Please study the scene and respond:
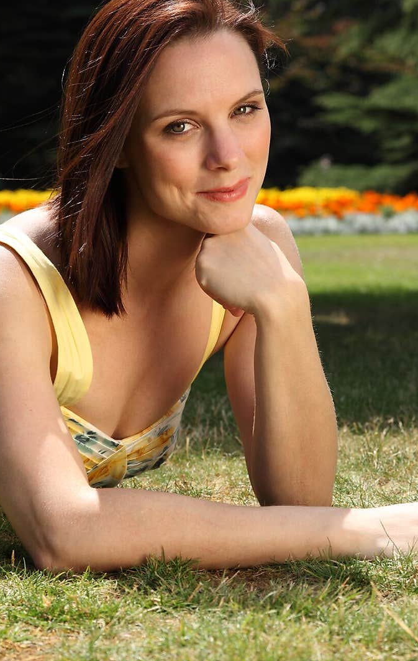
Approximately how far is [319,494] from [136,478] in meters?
0.84

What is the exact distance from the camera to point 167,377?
267 cm

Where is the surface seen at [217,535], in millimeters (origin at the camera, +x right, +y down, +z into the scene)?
(17, 438, 2175)

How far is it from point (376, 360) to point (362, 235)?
898 cm

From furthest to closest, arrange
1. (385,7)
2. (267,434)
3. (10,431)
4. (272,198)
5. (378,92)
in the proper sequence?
(385,7)
(378,92)
(272,198)
(267,434)
(10,431)

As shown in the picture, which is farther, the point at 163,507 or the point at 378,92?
the point at 378,92

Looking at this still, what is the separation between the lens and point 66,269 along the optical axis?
2368mm

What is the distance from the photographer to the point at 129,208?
246cm

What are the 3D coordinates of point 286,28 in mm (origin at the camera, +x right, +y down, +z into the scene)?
(1698, -6604, 22328)

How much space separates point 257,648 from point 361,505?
1125mm

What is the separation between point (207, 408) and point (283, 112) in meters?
24.6

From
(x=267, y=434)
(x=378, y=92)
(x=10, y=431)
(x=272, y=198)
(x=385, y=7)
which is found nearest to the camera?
(x=10, y=431)

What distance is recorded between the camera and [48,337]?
7.42 ft

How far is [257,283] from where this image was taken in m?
2.40

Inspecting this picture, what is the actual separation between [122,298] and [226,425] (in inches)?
59.2

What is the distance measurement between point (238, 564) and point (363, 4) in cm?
1361

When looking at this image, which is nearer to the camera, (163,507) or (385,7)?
(163,507)

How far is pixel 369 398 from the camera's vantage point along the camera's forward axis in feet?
13.8

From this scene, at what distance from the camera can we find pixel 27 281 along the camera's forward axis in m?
2.26

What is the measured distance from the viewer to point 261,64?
8.47 feet

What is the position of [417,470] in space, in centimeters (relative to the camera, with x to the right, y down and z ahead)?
(66, 44, 320)

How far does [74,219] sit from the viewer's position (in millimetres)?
2330
